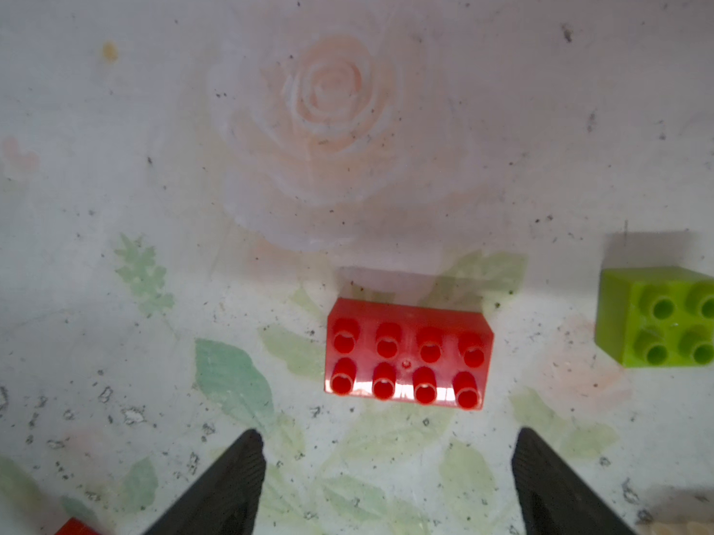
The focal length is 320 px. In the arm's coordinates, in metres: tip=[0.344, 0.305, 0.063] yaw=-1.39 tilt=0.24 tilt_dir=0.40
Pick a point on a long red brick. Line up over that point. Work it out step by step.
Long red brick: pixel (406, 354)
Spot straight below the gripper: (394, 377)
Error right in the picture ≈ 0.004 m
Error up in the picture ≈ 0.007 m
Picture right, in the arm's axes = (cos(yaw), sin(yaw)) = (cos(-1.39), sin(-1.39)) = (0.180, -0.984)
Picture up, in the arm's axes = (-sin(yaw), cos(yaw)) = (0.984, 0.180)
Move = error right × picture right + error up × picture up = 0.004 × (0.180, -0.984) + 0.007 × (0.984, 0.180) = (0.008, -0.003) m
Target = tip + move = (0.344, 0.305) + (0.008, -0.003) = (0.352, 0.302) m
Distance to move = √(0.008² + (-0.003)²) = 0.009 m
Lined up already (within 0.02 m)? 0.009 < 0.02, so yes
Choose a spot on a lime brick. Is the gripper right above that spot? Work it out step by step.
Lime brick: pixel (660, 317)
Spot straight below the gripper: (394, 377)
Error right in the picture ≈ 0.094 m
Error up in the picture ≈ 0.025 m
Picture right, in the arm's axes = (cos(yaw), sin(yaw)) = (cos(-1.39), sin(-1.39)) = (0.180, -0.984)
Picture up, in the arm's axes = (-sin(yaw), cos(yaw)) = (0.984, 0.180)
Move = error right × picture right + error up × picture up = 0.094 × (0.180, -0.984) + 0.025 × (0.984, 0.180) = (0.042, -0.088) m
Target = tip + move = (0.344, 0.305) + (0.042, -0.088) = (0.386, 0.217) m
Distance to move = √(0.042² + (-0.088)²) = 0.098 m
Lined up (within 0.02 m)? 0.098 ≥ 0.02, so no
